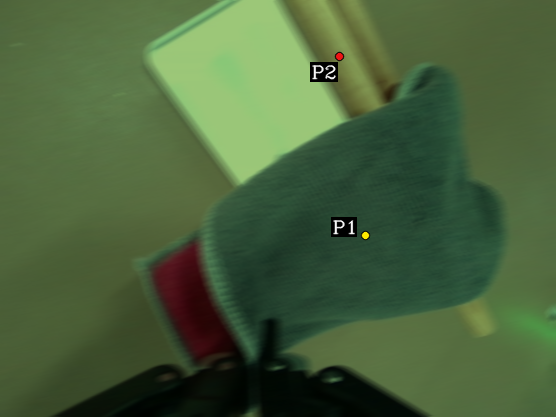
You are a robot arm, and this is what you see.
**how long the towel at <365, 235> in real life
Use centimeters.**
About 14.5 cm.

